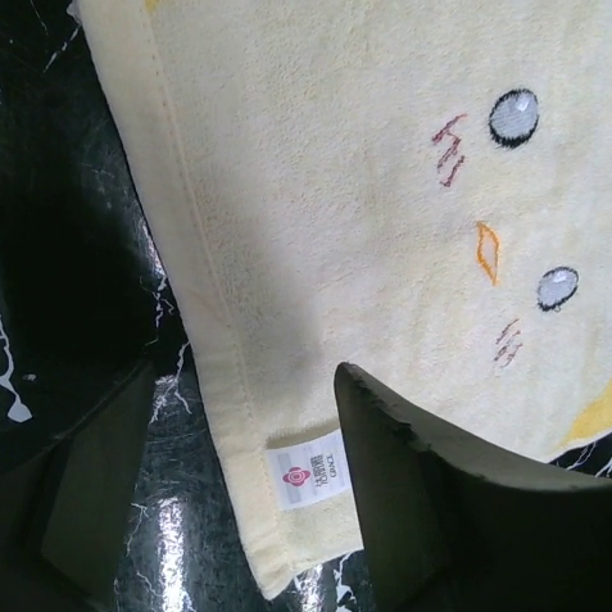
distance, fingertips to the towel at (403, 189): 0.080 m
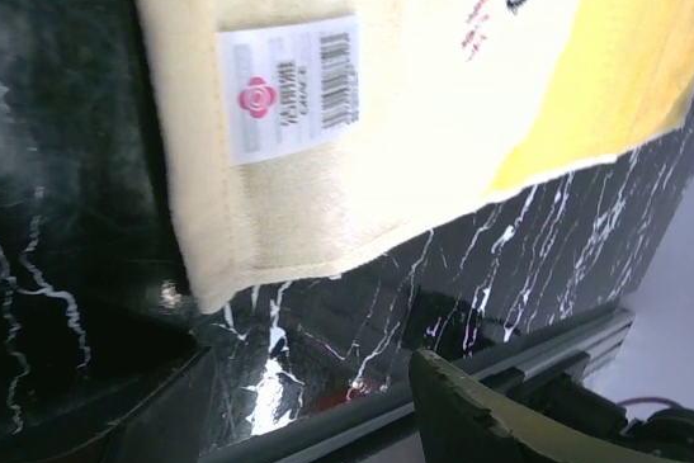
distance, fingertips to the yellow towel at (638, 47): 0.280 m
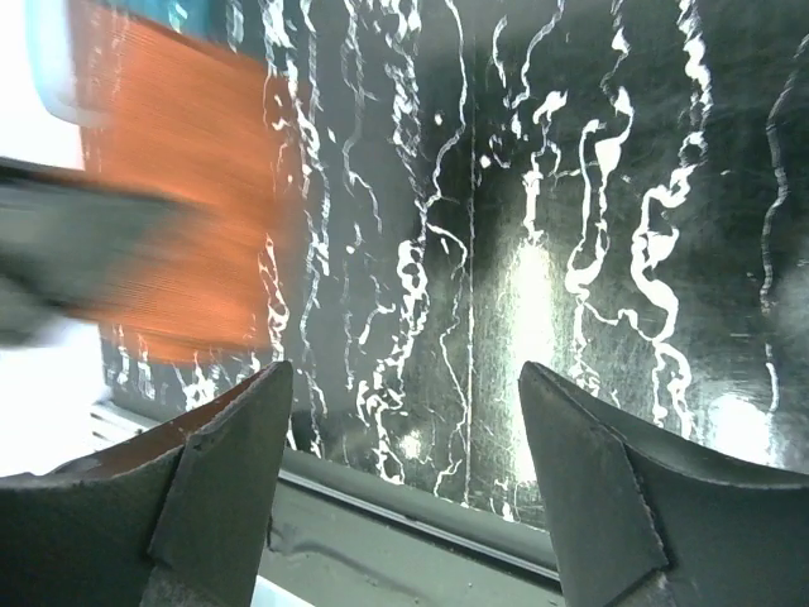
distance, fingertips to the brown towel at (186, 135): 0.153 m
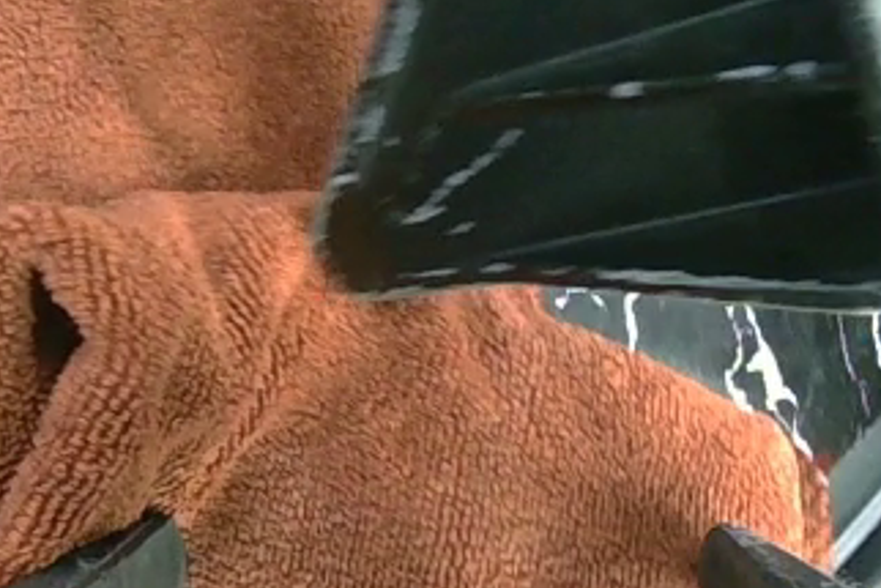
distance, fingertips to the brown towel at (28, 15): 0.094 m
